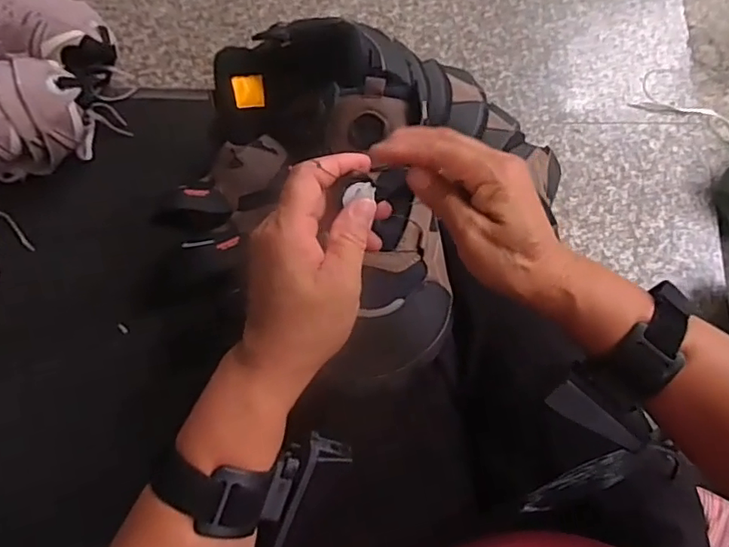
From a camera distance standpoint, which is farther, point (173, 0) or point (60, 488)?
point (173, 0)

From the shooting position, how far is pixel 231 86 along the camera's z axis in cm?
54.4

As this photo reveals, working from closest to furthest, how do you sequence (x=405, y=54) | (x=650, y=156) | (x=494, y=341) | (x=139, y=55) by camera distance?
(x=494, y=341) < (x=405, y=54) < (x=650, y=156) < (x=139, y=55)

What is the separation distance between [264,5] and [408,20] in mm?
279

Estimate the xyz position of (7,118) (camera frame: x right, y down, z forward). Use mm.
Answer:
(-520, -234, 968)

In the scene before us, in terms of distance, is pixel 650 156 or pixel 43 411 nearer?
pixel 650 156

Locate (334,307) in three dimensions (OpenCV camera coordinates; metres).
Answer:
(-0.013, 0.018, 0.315)

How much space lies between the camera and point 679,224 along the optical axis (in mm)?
912

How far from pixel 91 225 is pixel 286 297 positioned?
896 mm

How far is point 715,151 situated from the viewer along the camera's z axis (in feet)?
3.293

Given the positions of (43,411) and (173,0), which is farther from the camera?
(173,0)

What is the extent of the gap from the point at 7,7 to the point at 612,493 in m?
1.131

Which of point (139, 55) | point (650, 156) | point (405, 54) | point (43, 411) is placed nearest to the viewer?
point (405, 54)

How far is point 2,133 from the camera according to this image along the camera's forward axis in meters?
0.977

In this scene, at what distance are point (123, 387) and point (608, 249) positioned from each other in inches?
34.64

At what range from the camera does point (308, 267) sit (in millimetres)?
305

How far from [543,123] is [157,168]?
0.691m

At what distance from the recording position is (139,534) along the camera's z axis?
0.311 meters

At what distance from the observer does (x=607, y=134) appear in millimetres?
973

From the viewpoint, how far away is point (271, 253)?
30.4cm

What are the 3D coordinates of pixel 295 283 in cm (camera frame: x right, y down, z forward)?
(-3.1, 0.5, 30.2)

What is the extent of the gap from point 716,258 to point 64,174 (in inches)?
43.96

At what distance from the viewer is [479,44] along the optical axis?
3.507 ft
